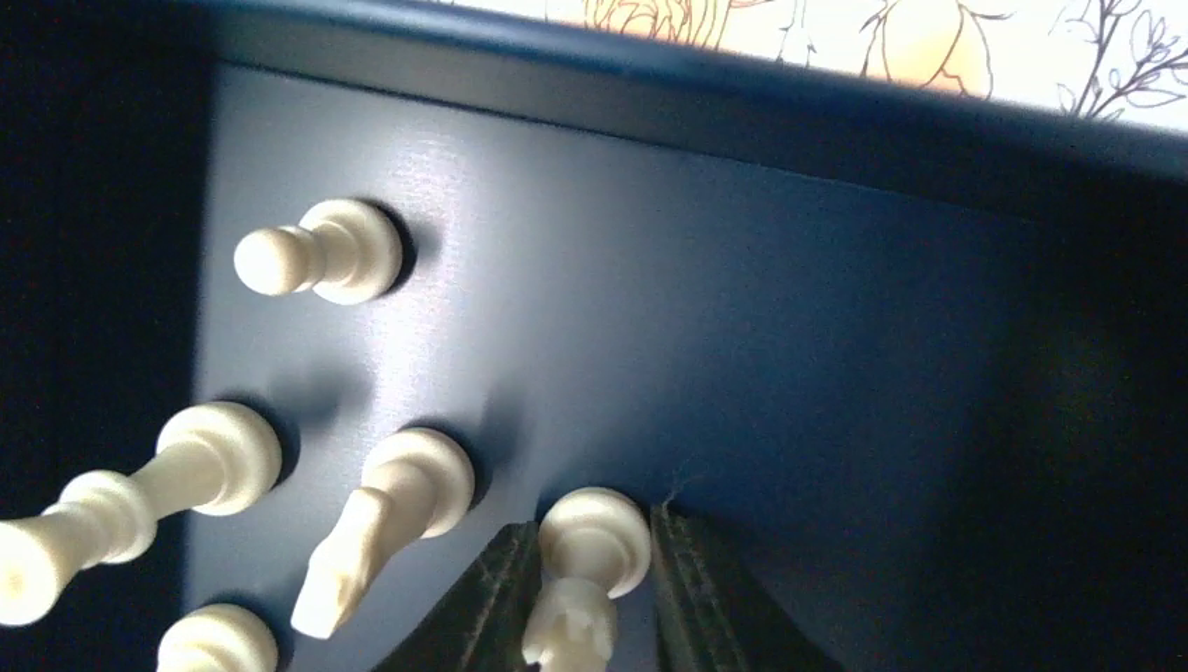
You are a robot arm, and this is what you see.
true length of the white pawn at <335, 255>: 0.022 m.
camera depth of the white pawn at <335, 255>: 0.081 m.
